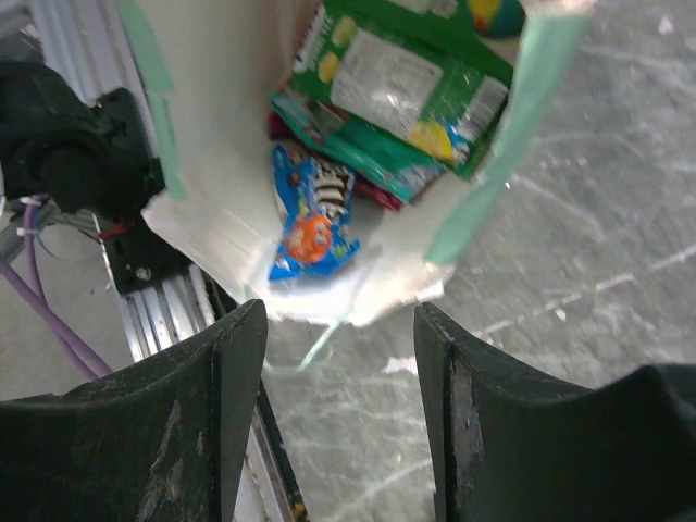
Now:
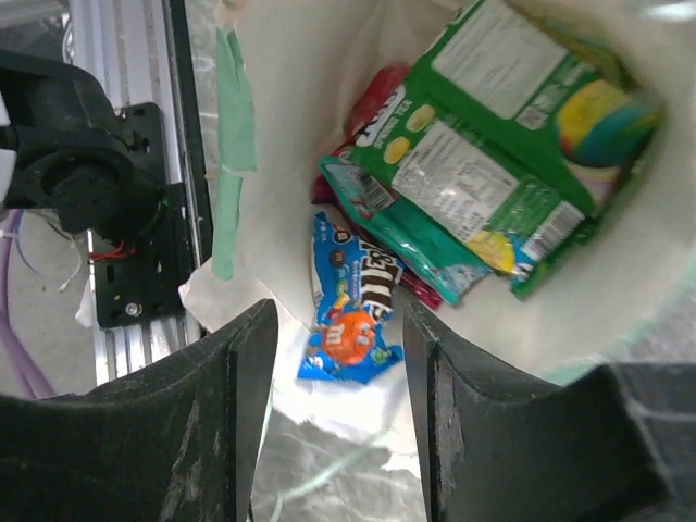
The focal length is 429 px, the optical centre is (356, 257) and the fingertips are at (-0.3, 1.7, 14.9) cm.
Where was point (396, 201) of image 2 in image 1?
[346, 122]
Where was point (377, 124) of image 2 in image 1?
[308, 47]
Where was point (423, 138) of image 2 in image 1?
[349, 49]
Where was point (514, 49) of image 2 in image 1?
out of view
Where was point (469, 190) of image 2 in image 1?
[399, 88]
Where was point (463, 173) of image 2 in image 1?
[391, 73]
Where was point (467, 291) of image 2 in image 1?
[423, 190]
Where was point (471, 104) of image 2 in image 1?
[387, 7]
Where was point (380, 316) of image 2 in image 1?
[334, 216]
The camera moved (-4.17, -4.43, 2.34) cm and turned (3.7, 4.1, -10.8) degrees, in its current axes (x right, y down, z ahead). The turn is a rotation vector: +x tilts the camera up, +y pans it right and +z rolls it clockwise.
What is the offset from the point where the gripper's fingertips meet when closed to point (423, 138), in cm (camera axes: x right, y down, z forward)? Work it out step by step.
Same point in image 1: (349, 49)
Lens distortion: small
Without the rotation = (349, 49) rotated by (-3.7, -4.1, 10.8) degrees = (355, 81)
Shift in x = 355 - 423 = -68 px
Pixels from centre = 355 - 356 = -1 px
Depth = (focal length * move right - pixels from centre * move ahead) / shift = (429 * (-4.17) - (-1) * 2.34) / (-68) = (-1788.93 - (-2.34)) / (-68) = -1786.59 / (-68) = 26.3 cm
Right of the camera = (x - centre x) * depth / focal length = (423 - 356) * 26.3 / 429 = 4.1 cm
Down from the camera = (y - centre y) * depth / focal length = (138 - 257) * 26.3 / 429 = -7.3 cm
Offset = (right, down, depth) - fingertips = (4.1, -7.3, 26.3) - (-0.3, 1.7, 14.9) = (4.4, -9.0, 11.4) cm
Between the fingers? no
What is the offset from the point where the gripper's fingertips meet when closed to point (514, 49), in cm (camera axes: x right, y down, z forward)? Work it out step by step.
Same point in image 1: out of view, so can't triangulate
Depth ~ 24.9 cm
Right of the camera ~ 9.3 cm
Down from the camera ~ -12.2 cm
Offset = (right, down, depth) - fingertips = (9.3, -12.2, 24.9) - (-0.3, 1.7, 14.9) = (9.6, -13.9, 10.0) cm
Between the fingers? no
